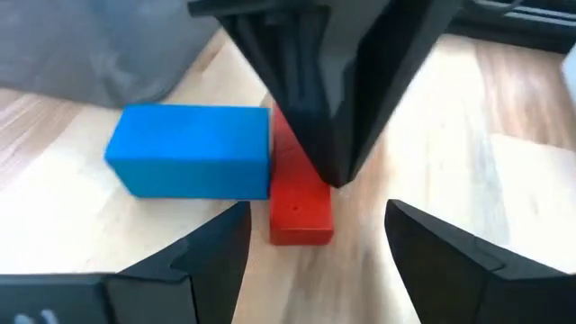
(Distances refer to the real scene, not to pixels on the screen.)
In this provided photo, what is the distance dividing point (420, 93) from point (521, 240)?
0.322ft

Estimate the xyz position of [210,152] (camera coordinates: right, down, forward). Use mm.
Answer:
(-30, -4, 109)

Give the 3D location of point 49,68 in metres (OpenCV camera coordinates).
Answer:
(-0.139, -0.054, 0.166)

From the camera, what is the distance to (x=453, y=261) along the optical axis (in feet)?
0.226

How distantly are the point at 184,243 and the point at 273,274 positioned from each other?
0.051 meters

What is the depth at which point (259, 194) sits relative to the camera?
0.419 ft

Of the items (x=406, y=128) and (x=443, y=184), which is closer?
(x=443, y=184)

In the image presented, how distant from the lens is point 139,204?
12.7 cm

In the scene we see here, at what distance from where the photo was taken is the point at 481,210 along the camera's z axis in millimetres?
133

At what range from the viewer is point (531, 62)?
211mm

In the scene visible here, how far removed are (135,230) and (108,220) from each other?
1.4 centimetres

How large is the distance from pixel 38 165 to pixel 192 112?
84 millimetres

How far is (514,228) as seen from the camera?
12.8cm

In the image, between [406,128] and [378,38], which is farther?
[406,128]

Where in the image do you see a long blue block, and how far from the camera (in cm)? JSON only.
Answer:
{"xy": [192, 162], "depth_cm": 10.9}

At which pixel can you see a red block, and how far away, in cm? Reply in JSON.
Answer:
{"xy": [299, 209], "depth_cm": 11.3}

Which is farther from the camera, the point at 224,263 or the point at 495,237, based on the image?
the point at 495,237

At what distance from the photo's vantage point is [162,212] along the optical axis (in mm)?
125

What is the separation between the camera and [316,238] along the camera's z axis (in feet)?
0.377
